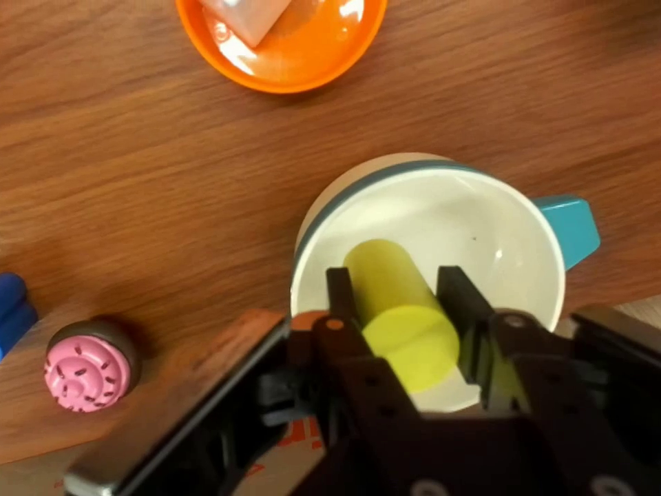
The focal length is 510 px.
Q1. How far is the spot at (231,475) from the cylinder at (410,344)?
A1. I get 52 millimetres.

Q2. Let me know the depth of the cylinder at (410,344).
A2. I'd estimate 120 millimetres.

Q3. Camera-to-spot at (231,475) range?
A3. The depth is 86 millimetres.

